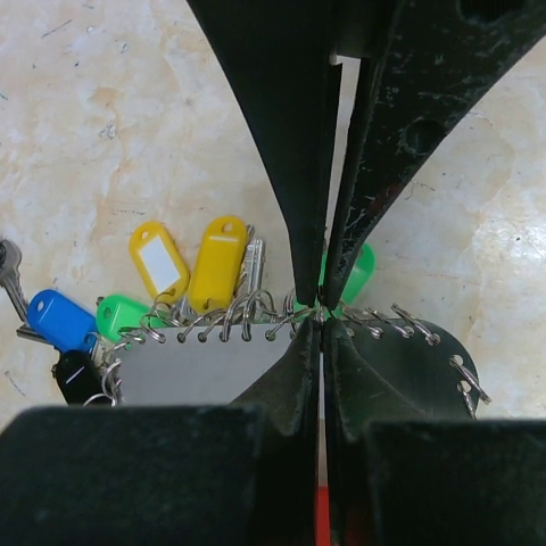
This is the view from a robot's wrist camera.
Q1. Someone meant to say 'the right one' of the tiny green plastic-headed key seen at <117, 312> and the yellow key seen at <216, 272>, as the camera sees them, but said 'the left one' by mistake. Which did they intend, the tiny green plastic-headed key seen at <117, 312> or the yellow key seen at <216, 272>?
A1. The yellow key.

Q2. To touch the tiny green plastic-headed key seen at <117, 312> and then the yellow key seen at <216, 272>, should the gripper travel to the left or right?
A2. Right.

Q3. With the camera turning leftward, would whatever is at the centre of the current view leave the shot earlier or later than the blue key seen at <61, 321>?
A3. Earlier.

